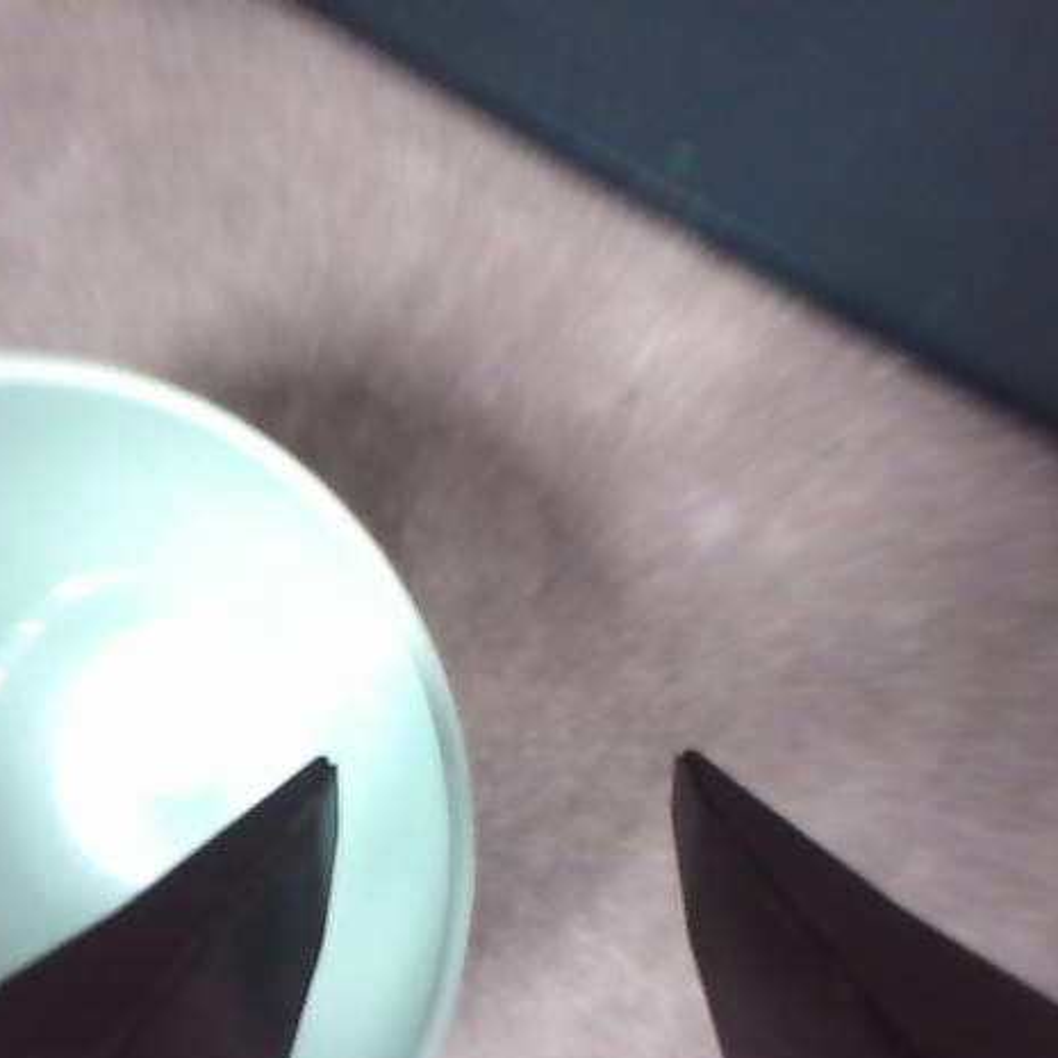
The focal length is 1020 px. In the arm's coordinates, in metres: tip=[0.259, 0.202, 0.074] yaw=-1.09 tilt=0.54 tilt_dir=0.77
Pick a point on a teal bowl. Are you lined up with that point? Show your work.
Teal bowl: pixel (69, 615)
Spot straight below the gripper: (555, 761)
Offset right in the picture ≈ -0.081 m
Offset up in the picture ≈ 0.023 m
Picture right, in the arm's axes = (cos(yaw), sin(yaw)) = (cos(-1.09), sin(-1.09)) = (0.462, -0.887)
Picture up, in the arm's axes = (-sin(yaw), cos(yaw)) = (0.887, 0.462)
Move = offset right * picture right + offset up * picture up = -0.081 * (0.462, -0.887) + 0.023 * (0.887, 0.462) = (-0.017, 0.082) m
New position = tip + move = (0.259, 0.202) + (-0.017, 0.082) = (0.242, 0.284) m
Length of the move = sqrt((-0.017)^2 + 0.082^2) = 0.084 m
Lined up (within 0.02 m)? 0.084 >= 0.02, so no
